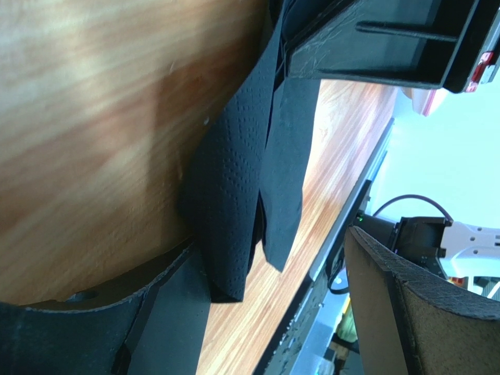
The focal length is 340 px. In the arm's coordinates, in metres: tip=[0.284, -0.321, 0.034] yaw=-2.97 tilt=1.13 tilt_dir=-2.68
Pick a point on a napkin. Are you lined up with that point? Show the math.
Napkin: at (237, 203)
Spot straight below the gripper: (226, 215)
Gap right in the picture: about -0.020 m (as if seen from straight overhead; perspective puts the point's pixel right of the landing spot)
Gap up in the picture: about 0.028 m
Picture right, in the arm's axes = (cos(yaw), sin(yaw)) = (cos(-2.97), sin(-2.97)) = (-0.985, -0.171)
Picture up, in the arm's axes = (-sin(yaw), cos(yaw)) = (0.171, -0.985)
Move = gap right * picture right + gap up * picture up = -0.020 * (-0.985, -0.171) + 0.028 * (0.171, -0.985) = (0.024, -0.024) m
New position = tip + move = (0.284, -0.321) + (0.024, -0.024) = (0.308, -0.345) m
Distance to move = sqrt(0.024^2 + (-0.024)^2) = 0.034 m
Lined up (within 0.02 m)? 0.034 >= 0.02, so no
